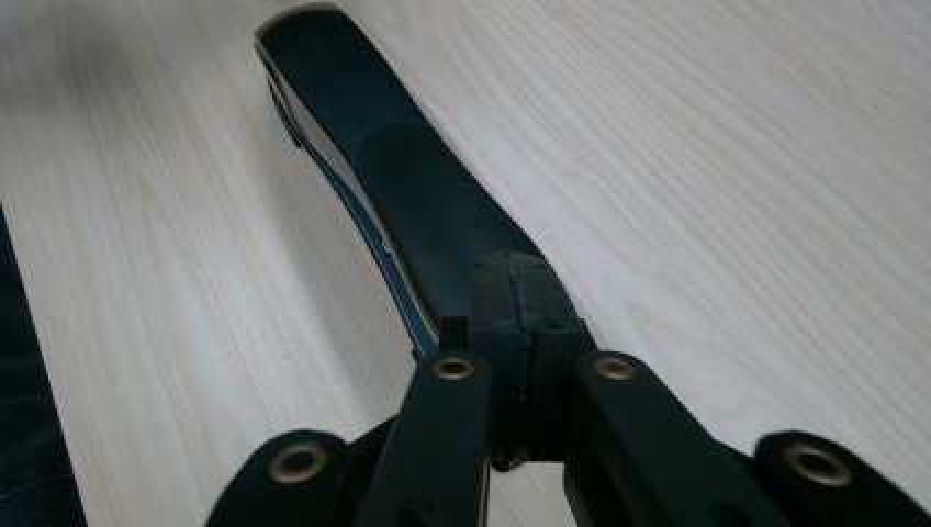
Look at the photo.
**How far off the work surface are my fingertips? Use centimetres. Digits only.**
10.6

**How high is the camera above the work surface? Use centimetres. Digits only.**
21.3

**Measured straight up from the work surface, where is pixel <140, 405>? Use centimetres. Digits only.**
0.0

